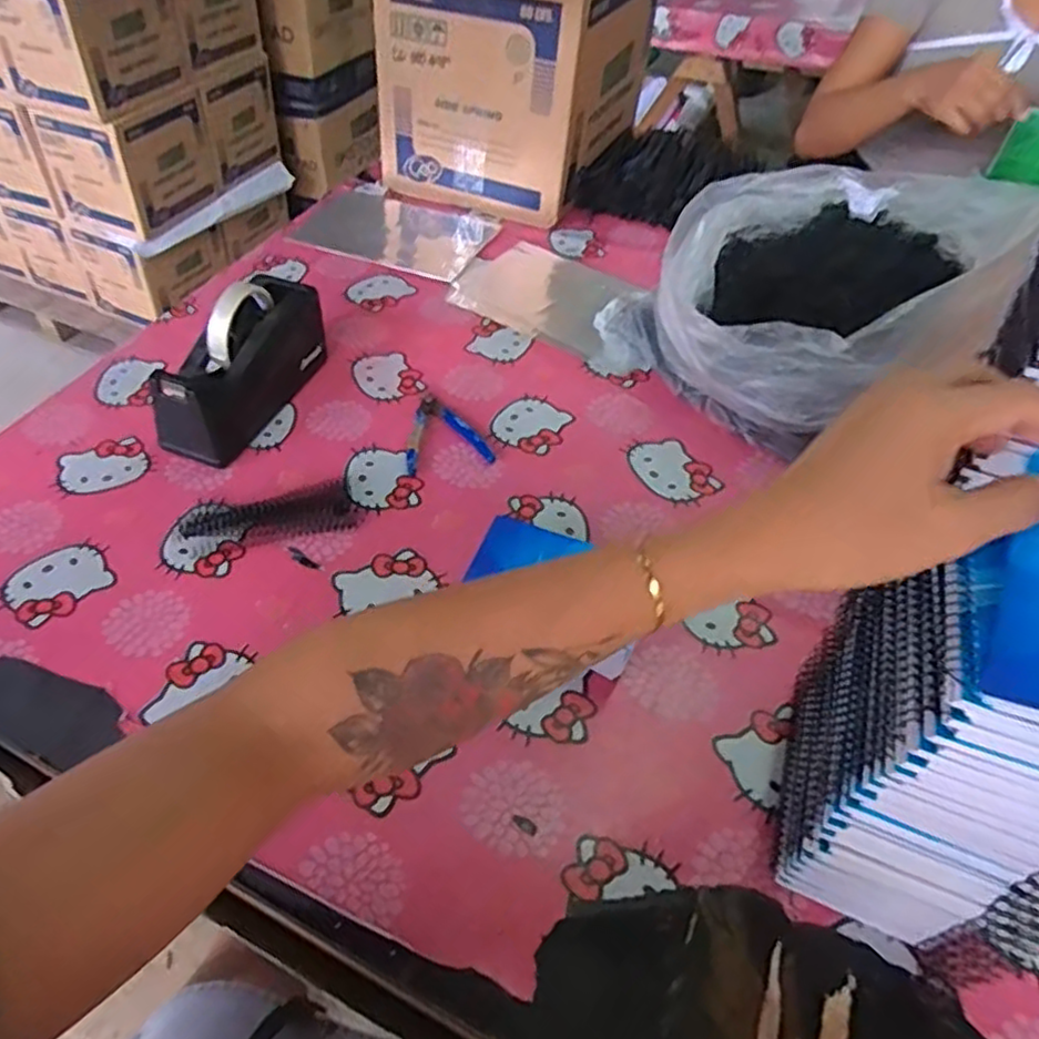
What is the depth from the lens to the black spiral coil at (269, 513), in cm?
64.9
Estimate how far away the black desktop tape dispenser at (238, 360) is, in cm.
71.4
